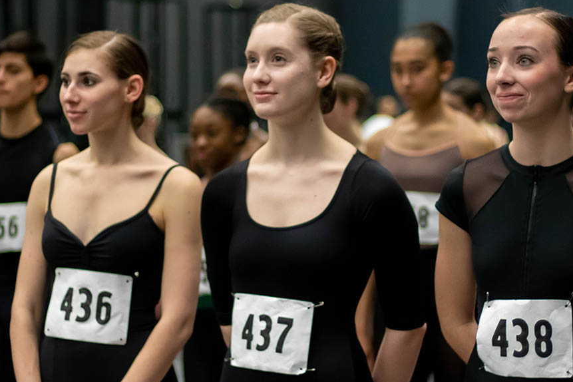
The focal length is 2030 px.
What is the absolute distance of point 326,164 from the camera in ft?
13.0

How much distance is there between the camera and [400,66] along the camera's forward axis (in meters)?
7.41

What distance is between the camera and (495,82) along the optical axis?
11.9ft

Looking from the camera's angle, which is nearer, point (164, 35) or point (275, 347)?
point (275, 347)

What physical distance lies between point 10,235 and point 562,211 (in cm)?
382

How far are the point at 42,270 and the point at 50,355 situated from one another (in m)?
0.25

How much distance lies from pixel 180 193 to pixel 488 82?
3.22 ft

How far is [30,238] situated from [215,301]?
1.89 feet

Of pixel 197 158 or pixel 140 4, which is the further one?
pixel 140 4

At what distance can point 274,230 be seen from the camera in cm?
381

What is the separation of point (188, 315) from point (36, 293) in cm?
40

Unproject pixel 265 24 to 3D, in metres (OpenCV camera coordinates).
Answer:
(-0.04, -0.32, 3.95)

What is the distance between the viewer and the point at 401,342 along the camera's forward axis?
12.9ft

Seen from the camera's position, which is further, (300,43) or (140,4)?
(140,4)

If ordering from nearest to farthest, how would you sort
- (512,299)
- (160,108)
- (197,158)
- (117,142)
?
(512,299) < (117,142) < (197,158) < (160,108)

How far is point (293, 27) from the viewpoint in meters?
3.90

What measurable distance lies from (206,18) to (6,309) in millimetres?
8306

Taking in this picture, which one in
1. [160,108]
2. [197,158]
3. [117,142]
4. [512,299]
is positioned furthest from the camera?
[160,108]

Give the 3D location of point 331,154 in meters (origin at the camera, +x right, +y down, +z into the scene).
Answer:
(0.09, -0.07, 3.98)

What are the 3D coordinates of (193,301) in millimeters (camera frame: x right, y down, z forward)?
(-199, 237, 4357)

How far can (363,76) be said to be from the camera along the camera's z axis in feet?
75.6

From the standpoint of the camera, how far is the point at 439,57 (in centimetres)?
739

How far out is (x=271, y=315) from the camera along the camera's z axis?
149 inches
